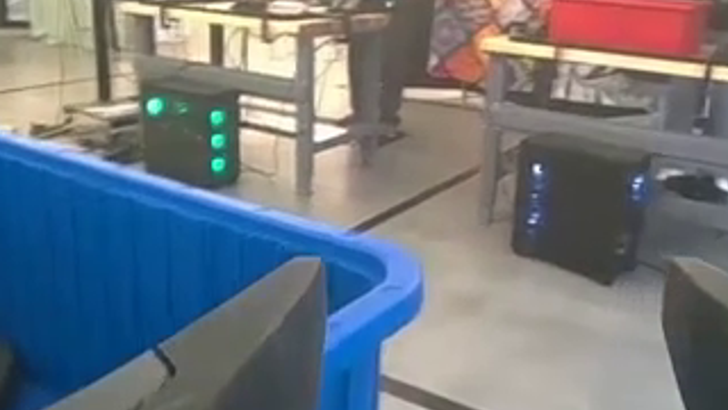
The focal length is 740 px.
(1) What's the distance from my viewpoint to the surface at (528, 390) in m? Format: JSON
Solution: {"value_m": 2.18}
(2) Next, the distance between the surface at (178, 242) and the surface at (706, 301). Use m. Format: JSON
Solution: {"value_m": 0.41}
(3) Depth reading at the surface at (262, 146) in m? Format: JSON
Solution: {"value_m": 4.01}
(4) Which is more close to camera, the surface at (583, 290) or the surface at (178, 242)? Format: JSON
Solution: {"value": "surface at (178, 242)"}
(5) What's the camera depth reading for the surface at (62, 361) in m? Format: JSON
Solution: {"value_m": 0.58}
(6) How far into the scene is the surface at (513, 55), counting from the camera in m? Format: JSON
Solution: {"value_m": 3.03}
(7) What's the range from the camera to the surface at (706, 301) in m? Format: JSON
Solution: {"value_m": 0.09}
